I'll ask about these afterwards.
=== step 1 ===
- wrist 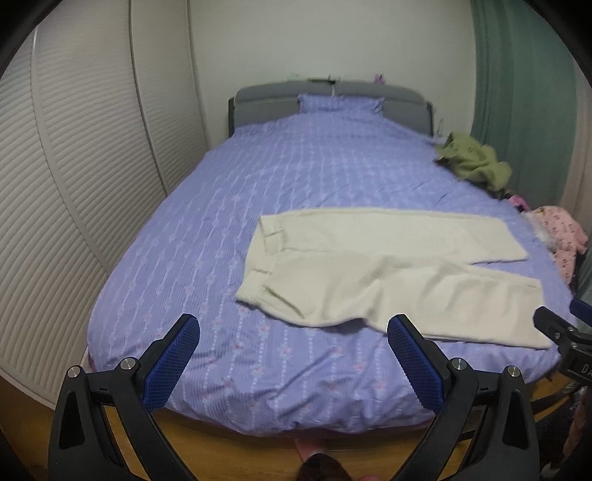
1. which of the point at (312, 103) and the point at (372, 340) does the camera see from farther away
The point at (312, 103)
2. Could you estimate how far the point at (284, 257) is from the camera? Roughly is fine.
543 mm
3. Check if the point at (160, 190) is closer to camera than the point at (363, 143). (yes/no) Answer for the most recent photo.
No
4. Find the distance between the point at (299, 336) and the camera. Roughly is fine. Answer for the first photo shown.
425 mm
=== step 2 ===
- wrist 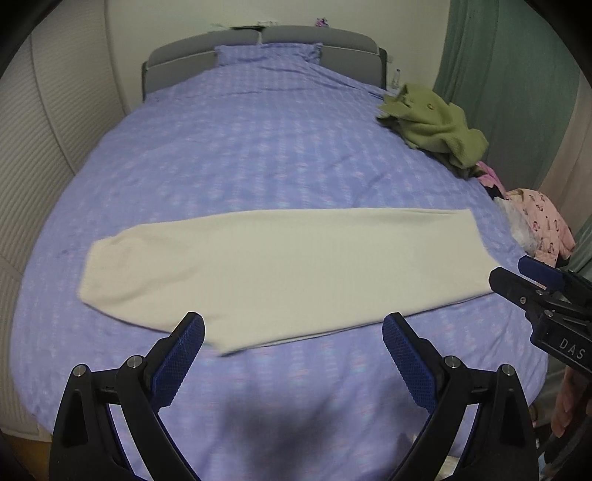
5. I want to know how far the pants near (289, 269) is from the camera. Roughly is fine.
391 mm
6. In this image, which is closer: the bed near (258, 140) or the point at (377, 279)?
The point at (377, 279)
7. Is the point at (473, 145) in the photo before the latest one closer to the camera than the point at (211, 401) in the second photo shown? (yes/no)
No
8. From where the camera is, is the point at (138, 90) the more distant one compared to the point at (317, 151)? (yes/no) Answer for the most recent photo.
Yes
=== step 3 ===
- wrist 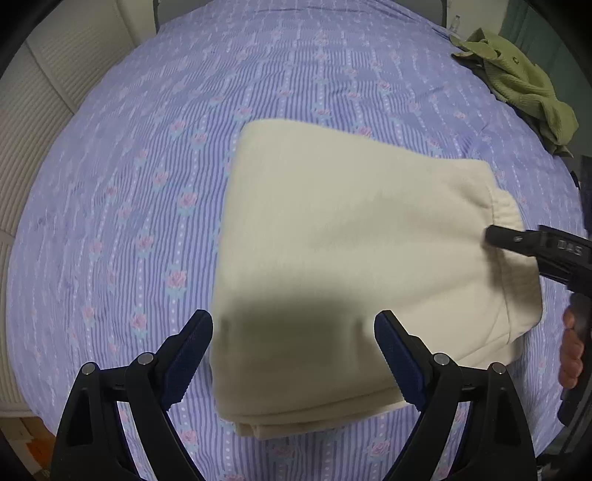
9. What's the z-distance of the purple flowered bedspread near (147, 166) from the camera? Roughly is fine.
240 mm
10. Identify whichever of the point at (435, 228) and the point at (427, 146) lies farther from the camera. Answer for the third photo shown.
The point at (427, 146)
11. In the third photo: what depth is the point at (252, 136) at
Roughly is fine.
183 mm
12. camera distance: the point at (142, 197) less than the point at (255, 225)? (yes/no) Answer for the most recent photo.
No
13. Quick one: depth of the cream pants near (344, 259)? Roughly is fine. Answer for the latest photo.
152 mm
